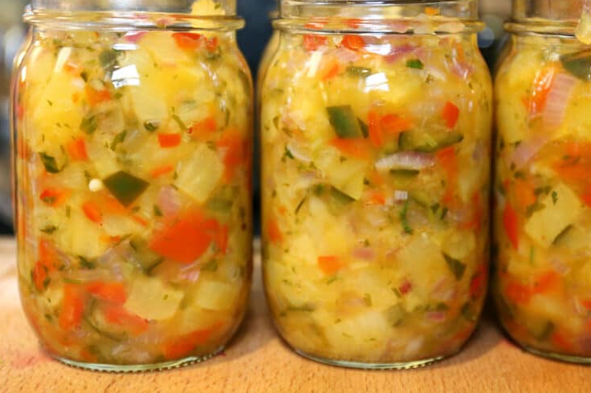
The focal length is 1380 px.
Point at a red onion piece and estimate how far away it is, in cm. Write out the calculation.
Location: (558, 99)
Endpoints: (548, 127), (566, 74)
Size in the image = √((566 - 548)² + (127 - 74)²) = 56 px
Real size ≈ 1.8 cm
Depth = focal length × real size / size in the image = 1380 × 1.8 / 56 = 44.4 cm
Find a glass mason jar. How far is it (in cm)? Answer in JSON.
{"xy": [133, 164], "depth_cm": 43.1}
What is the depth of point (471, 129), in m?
0.448
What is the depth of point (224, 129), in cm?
44.6
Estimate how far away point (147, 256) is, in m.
0.438
